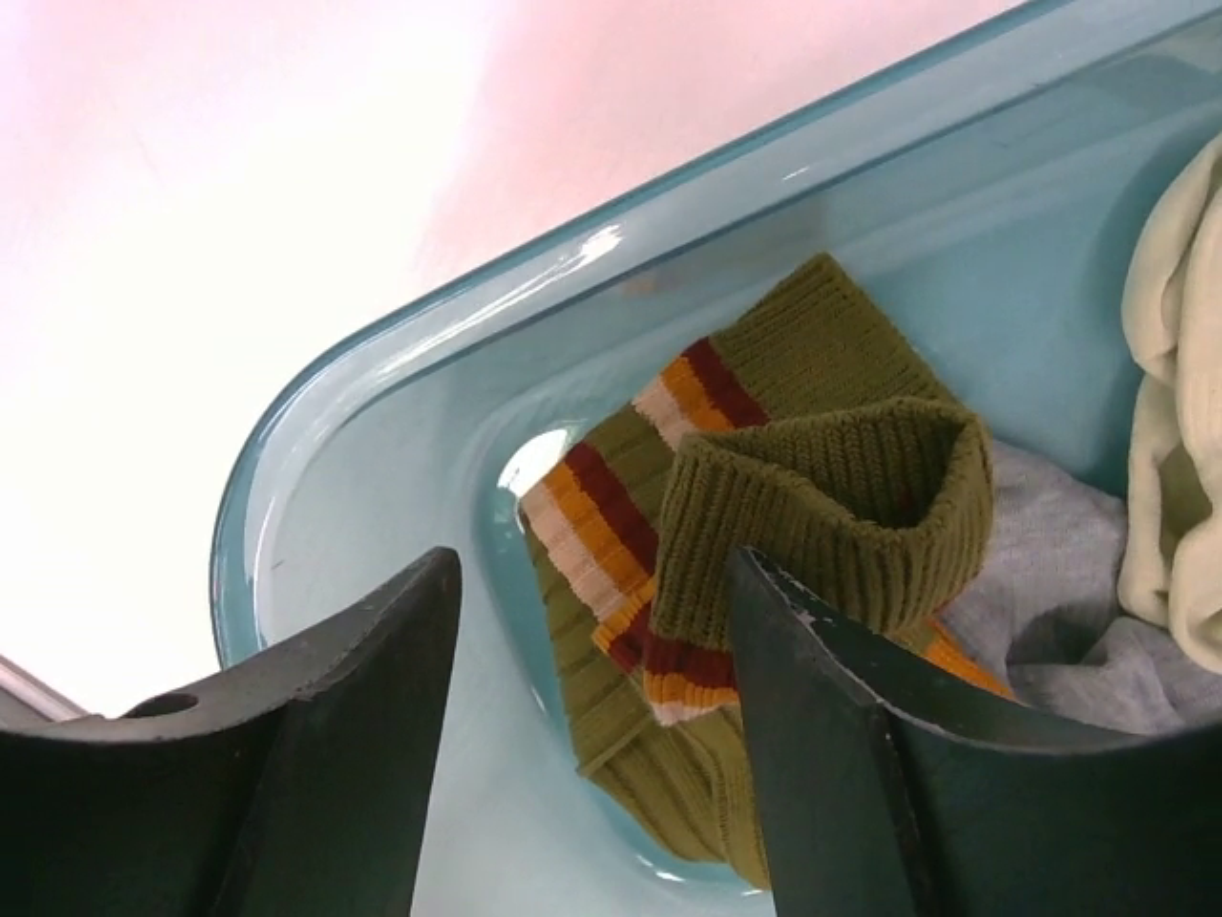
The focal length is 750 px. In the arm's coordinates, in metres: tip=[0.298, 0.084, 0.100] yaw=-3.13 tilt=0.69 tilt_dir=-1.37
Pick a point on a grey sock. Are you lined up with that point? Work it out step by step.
Grey sock: pixel (1041, 619)
Where the gripper would land if lowered straight down: (631, 488)
Offset right in the image ≈ 0.118 m
Offset up in the image ≈ -0.034 m
Image right, in the arm's axes = (cos(yaw), sin(yaw)) = (cos(-3.13), sin(-3.13)) = (-1.000, -0.012)
Image up, in the arm's axes = (-sin(yaw), cos(yaw)) = (0.012, -1.000)
Move = offset right * image right + offset up * image up = 0.118 * (-1.000, -0.012) + (-0.034) * (0.012, -1.000) = (-0.118, 0.033) m
New position = tip + move = (0.298, 0.084) + (-0.118, 0.033) = (0.180, 0.117) m
Length of the move = sqrt((-0.118)^2 + 0.033^2) = 0.123 m
Lined up (within 0.02 m)? 0.123 >= 0.02, so no
